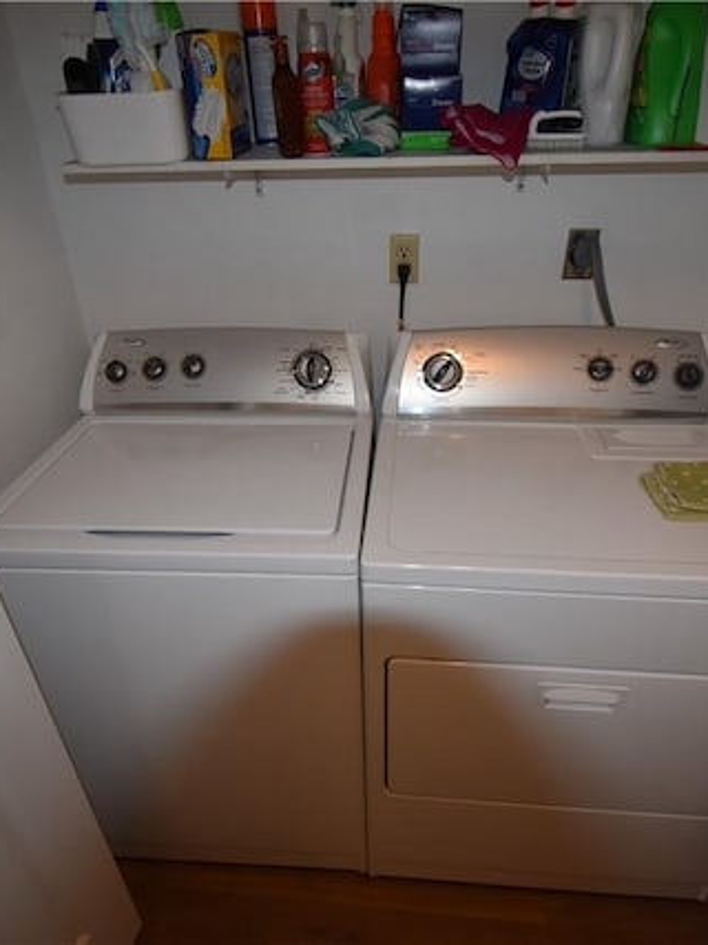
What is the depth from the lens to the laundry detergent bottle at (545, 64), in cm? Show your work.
Edges: (545, 3), (535, 112)
Physical span across the line of sight ≈ 20.4 cm
Apparent span = √((545 − 535)² + (112 − 3)²) = 109 px
Focal length ≈ 610 px
Distance from the camera = focal length × physical span / apparent span = 610 × 20.4 / 109 = 114.2 cm
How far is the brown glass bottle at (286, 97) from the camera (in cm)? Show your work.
Edges: (282, 36), (292, 158)
Physical span across the line of sight ≈ 23.4 cm
Apparent span = √((292 − 282)² + (158 − 36)²) = 122 px
Distance from the camera = focal length × physical span / apparent span = 610 × 23.4 / 122 = 117.0 cm
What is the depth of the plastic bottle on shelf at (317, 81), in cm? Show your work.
Edges: (307, 9), (317, 155)
Physical span across the line of sight ≈ 27.6 cm
Apparent span = √((317 − 307)² + (155 − 9)²) = 146 px
Distance from the camera = focal length × physical span / apparent span = 610 × 27.6 / 146 = 115.3 cm
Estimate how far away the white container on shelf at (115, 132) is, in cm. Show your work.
Edges: (65, 129), (186, 124)
Physical span across the line of sight ≈ 22.4 cm
Apparent span = √((186 − 65)² + (129 − 124)²) = 121 px
Distance from the camera = focal length × physical span / apparent span = 610 × 22.4 / 121 = 112.9 cm
